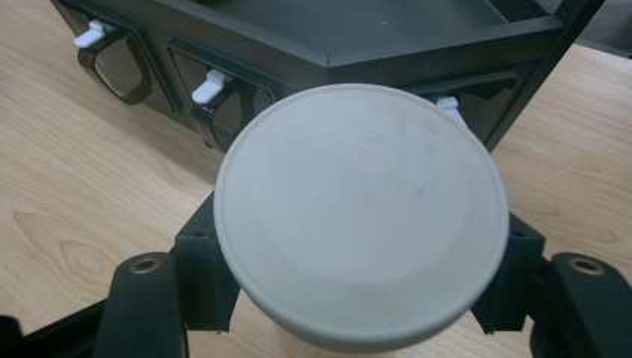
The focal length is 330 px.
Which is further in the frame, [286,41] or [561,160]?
[561,160]

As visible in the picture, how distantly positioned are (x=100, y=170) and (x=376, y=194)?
10.66 inches

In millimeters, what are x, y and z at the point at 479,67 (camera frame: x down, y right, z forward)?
(-55, 81, 160)

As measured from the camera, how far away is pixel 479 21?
0.595 feet

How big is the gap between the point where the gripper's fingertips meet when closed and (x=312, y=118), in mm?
37

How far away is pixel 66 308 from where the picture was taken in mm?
209

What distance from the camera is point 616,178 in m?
0.26

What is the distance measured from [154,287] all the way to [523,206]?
0.27 metres

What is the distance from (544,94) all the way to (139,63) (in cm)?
35.2

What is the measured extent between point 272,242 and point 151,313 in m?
0.02

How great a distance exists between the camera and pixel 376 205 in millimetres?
70

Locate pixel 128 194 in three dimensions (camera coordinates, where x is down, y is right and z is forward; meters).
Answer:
(0.012, -0.146, 0.252)

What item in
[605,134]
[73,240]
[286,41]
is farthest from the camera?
[605,134]

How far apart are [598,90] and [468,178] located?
0.35 meters

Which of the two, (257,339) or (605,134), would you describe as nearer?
(257,339)

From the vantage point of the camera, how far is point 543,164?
0.874 feet

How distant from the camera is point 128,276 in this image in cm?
6.3

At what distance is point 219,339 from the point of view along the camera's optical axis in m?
0.20

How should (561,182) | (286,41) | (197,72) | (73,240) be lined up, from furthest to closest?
(561,182) → (73,240) → (197,72) → (286,41)

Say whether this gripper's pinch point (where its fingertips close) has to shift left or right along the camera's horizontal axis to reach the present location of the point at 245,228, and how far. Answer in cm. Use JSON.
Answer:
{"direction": "left", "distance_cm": 2.4}

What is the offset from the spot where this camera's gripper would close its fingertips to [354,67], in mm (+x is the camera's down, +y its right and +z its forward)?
(-55, 8, 27)

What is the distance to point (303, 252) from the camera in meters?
0.07

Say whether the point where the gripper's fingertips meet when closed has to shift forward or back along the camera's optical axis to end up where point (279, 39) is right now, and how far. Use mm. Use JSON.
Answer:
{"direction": "forward", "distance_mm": 35}

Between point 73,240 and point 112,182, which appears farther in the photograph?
point 112,182

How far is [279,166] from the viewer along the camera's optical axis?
0.08 meters

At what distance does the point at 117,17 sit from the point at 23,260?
18.0cm

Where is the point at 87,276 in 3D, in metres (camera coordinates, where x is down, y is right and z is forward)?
(0.067, -0.156, 0.220)
